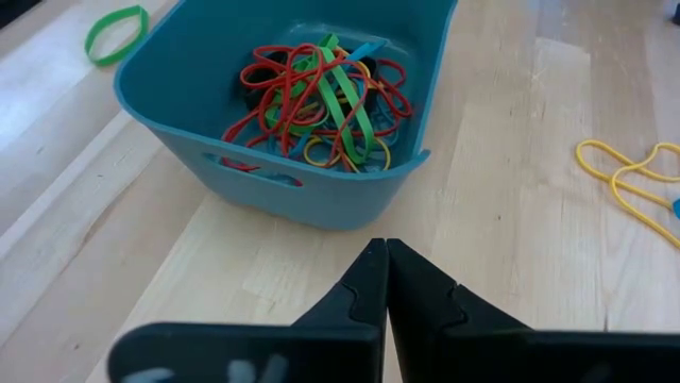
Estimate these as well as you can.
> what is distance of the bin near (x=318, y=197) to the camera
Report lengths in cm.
15.7 cm.
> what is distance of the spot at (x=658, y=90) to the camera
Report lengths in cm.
28.0 cm.
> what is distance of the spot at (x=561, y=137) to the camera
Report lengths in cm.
25.1 cm.
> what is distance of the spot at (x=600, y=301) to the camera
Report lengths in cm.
19.1 cm.
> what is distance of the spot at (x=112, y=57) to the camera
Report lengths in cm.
27.0 cm.
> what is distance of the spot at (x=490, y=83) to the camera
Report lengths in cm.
27.7 cm.
